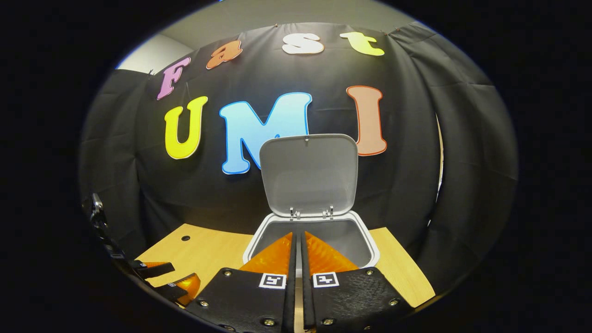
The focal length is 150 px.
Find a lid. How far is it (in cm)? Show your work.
Location: (309, 162)
Opposite edges: (262, 178), (357, 172)
Size in the image = √((357 − 262)² + (178 − 172)²) = 95 px
Real size ≈ 17.5 cm
Depth = focal length × real size / size in the image = 150 × 17.5 / 95 = 27.6 cm
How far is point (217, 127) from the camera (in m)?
0.483
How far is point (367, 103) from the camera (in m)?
0.417
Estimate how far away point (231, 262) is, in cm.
44.6
